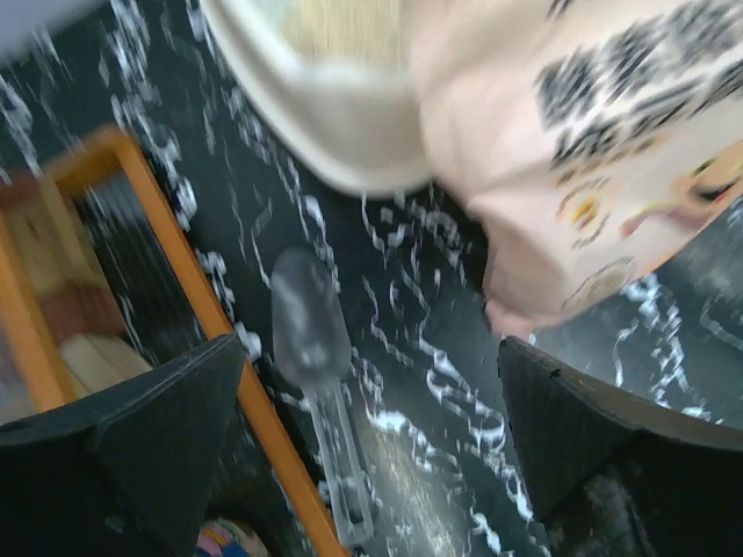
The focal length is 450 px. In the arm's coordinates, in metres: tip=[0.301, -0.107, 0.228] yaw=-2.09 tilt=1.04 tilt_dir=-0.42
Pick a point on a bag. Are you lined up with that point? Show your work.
Bag: at (582, 121)
Going straight down, the gripper lands at: (415, 353)
Gap right in the picture: about 0.081 m
Gap up in the picture: about 0.089 m
Picture right, in the arm's axes = (cos(yaw), sin(yaw)) = (cos(-2.09), sin(-2.09)) = (-0.496, -0.868)
Picture up, in the arm's axes = (-sin(yaw), cos(yaw)) = (0.868, -0.496)
Move = gap right * picture right + gap up * picture up = 0.081 * (-0.496, -0.868) + 0.089 * (0.868, -0.496) = (0.037, -0.114) m
Goal = tip + move = (0.301, -0.107) + (0.037, -0.114) = (0.338, -0.221) m
Distance to move = sqrt(0.037^2 + (-0.114)^2) = 0.120 m
Lined up (within 0.02 m)? 0.120 >= 0.02, so no
